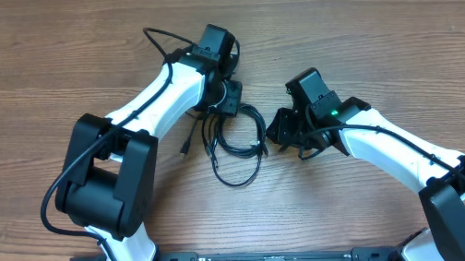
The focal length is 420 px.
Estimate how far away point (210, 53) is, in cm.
71.2
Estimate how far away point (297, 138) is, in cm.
77.9
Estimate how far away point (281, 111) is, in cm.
79.3
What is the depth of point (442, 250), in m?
0.483
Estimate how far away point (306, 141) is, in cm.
76.8
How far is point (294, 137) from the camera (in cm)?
78.3
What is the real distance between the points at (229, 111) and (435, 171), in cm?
42.3
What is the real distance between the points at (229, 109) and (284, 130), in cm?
11.4
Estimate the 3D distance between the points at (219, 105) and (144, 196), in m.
0.337
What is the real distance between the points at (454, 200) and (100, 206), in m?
0.381
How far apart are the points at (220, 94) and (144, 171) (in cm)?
32.8
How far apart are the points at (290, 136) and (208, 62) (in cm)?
23.5
